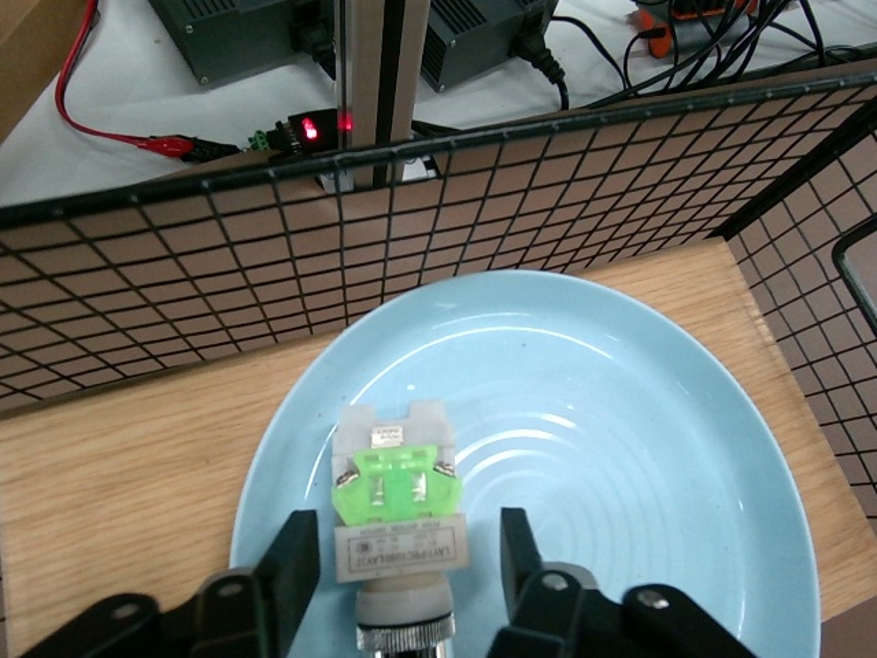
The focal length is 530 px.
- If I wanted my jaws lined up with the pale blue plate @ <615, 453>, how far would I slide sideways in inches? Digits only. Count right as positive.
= 2.9
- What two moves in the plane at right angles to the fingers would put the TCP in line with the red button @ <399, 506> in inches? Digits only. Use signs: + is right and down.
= -0.1, -0.4
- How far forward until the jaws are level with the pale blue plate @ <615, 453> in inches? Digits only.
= 1.4
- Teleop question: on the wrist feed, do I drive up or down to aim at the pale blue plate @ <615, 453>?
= up
